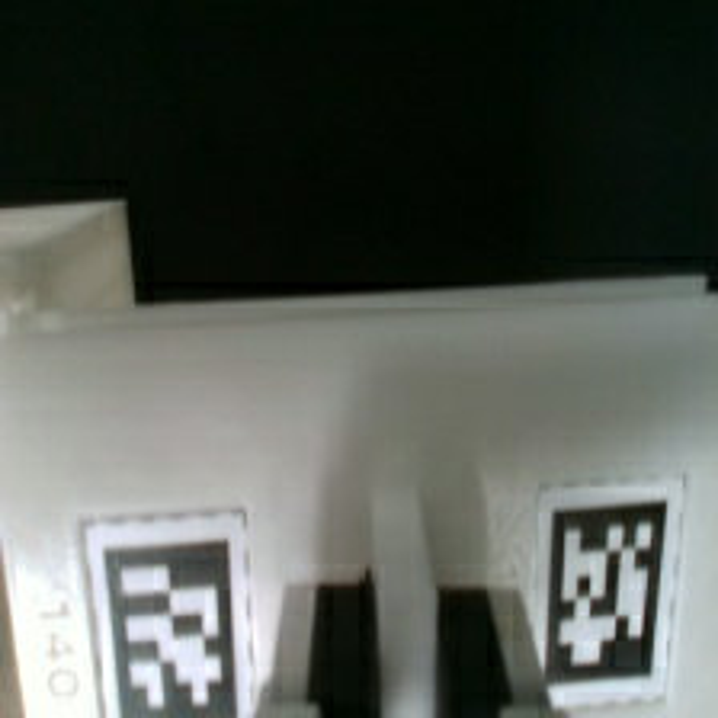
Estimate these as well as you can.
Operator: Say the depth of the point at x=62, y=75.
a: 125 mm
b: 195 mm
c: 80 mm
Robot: a
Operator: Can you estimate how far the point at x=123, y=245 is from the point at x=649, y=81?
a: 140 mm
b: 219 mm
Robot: a
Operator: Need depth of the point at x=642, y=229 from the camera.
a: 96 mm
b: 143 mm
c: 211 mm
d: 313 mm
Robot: b
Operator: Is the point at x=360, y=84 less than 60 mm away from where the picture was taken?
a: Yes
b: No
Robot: b
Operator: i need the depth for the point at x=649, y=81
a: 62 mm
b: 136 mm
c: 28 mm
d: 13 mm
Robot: b
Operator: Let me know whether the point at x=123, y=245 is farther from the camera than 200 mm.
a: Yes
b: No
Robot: b
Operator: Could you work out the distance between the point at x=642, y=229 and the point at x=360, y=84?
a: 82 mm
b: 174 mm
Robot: a
